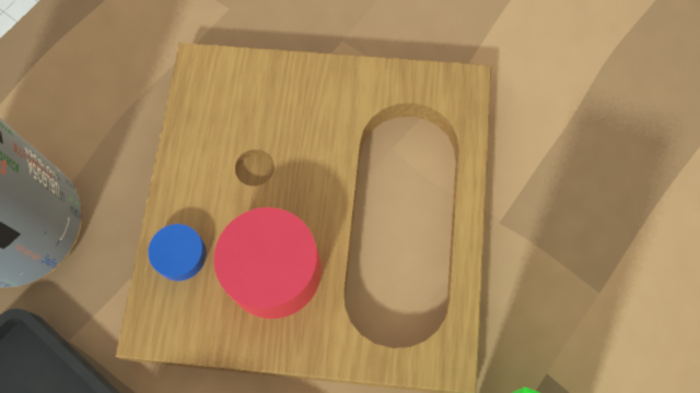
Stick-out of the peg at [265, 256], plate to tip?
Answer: 2.2 cm
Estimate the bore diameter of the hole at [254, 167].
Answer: 1.6 cm
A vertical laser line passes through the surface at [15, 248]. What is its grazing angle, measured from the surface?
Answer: 0°
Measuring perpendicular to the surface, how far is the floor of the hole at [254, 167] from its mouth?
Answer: 0.5 cm
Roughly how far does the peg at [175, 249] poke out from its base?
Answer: 0.8 cm
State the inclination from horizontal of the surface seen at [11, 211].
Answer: 90°
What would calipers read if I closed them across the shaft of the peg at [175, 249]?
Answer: 2.0 cm
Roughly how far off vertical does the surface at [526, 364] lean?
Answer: 90°
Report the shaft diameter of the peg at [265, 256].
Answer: 3.6 cm
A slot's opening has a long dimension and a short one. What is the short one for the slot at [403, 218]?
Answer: 3.9 cm
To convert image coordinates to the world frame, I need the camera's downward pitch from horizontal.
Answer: 71°
